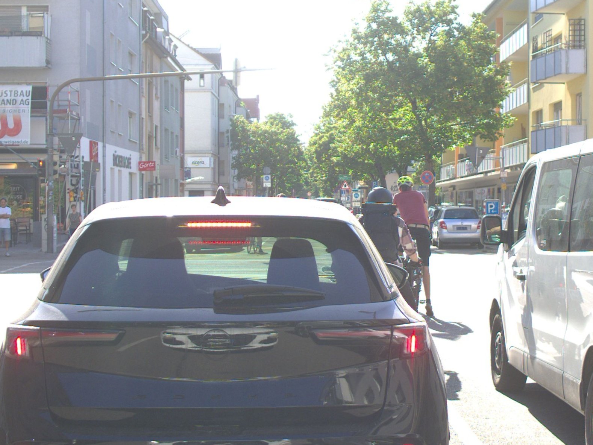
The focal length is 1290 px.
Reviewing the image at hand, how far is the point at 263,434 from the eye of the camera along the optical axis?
4.51 m

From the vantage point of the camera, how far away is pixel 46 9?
155 feet

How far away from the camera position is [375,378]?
463cm

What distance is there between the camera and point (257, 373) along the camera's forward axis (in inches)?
178

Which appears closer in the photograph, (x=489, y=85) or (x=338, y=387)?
(x=338, y=387)

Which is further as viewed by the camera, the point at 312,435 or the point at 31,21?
the point at 31,21

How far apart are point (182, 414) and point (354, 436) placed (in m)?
0.63

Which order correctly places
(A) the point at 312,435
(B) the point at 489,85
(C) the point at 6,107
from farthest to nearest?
(B) the point at 489,85
(C) the point at 6,107
(A) the point at 312,435

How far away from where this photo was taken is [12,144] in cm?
4570

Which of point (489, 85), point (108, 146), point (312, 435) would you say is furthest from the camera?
point (489, 85)

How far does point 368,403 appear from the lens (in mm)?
4728

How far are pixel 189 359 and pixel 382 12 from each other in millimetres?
52319

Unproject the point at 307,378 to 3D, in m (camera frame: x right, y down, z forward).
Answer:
(0.04, 0.54, 4.50)

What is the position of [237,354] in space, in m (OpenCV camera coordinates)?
(-0.21, 0.47, 4.57)

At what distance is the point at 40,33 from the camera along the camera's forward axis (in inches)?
1797

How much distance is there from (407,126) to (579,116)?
12.3 m

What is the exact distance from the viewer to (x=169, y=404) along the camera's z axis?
4.50 meters

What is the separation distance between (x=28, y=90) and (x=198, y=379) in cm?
4129

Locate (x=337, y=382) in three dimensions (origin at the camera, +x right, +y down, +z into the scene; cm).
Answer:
(15, 58, 469)

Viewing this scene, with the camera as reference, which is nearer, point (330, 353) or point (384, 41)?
point (330, 353)

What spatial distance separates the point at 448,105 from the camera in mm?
52912

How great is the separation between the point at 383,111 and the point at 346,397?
54295mm

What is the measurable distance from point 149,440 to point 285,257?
0.88m
